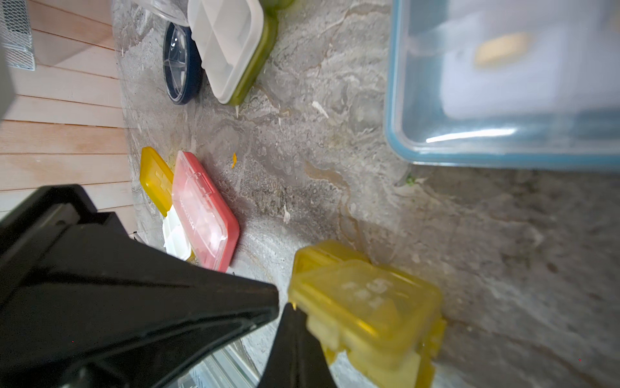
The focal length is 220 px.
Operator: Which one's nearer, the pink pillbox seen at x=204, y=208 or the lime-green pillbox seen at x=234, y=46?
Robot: lime-green pillbox
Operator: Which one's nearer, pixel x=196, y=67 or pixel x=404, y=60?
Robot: pixel x=404, y=60
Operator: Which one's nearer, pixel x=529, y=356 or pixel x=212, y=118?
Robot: pixel x=529, y=356
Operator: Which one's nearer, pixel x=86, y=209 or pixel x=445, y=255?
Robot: pixel x=445, y=255
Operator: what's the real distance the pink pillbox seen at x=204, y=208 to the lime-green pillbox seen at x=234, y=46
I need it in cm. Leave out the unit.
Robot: 11.8
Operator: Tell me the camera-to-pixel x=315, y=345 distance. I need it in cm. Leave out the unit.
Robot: 6.9
